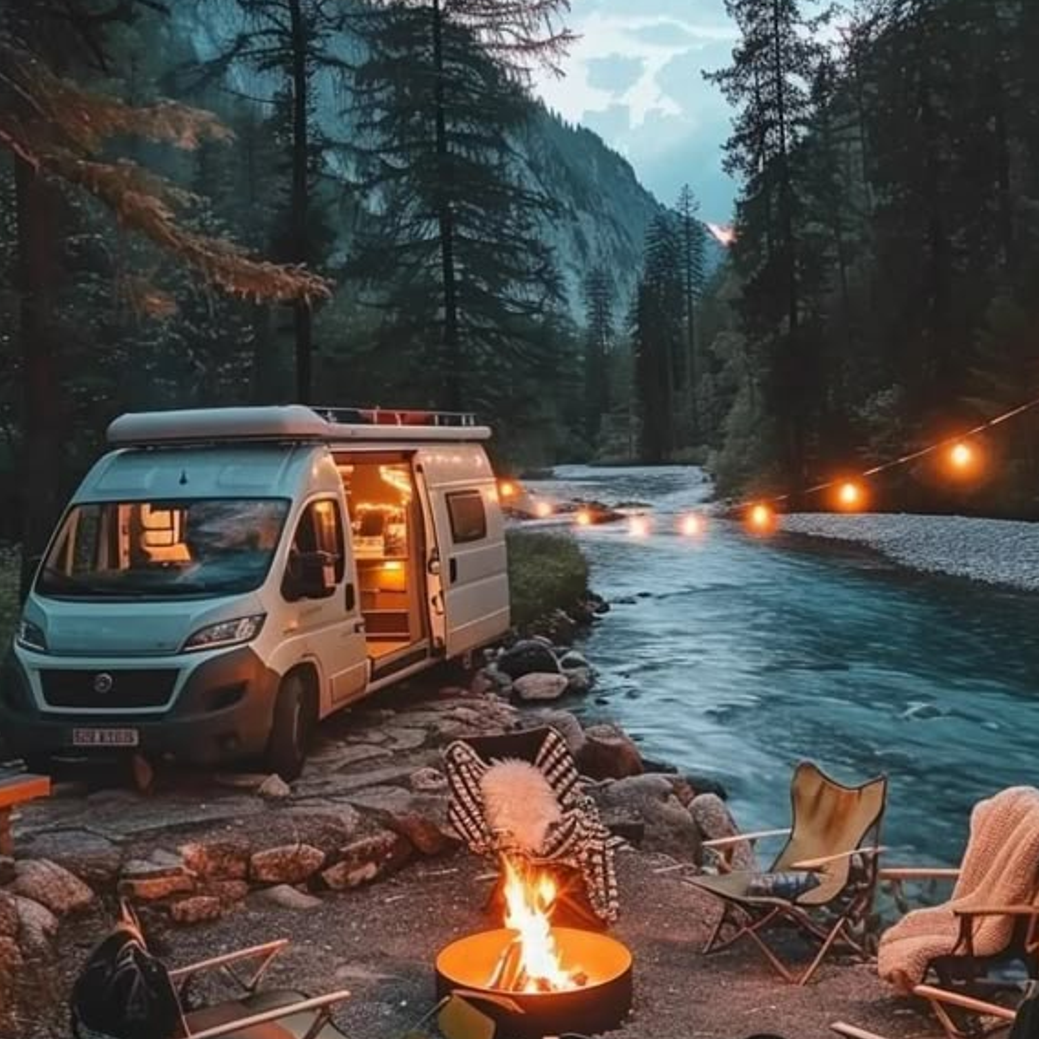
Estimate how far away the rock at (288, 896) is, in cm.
735.5
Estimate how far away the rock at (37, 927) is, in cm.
641.8
